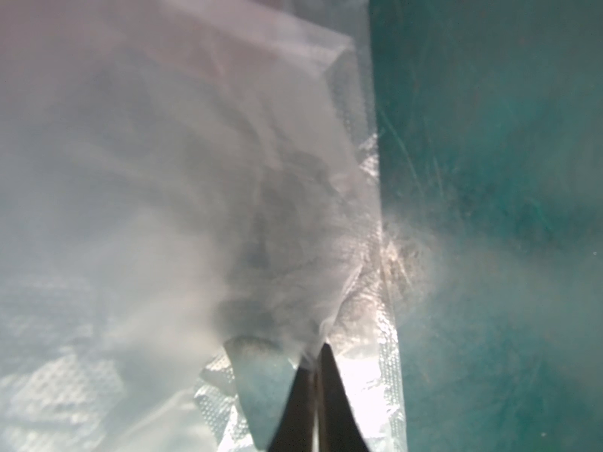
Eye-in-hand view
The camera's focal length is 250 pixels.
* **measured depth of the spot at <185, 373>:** 104 millimetres
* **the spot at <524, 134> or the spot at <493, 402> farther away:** the spot at <493, 402>
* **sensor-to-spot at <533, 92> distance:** 74 millimetres
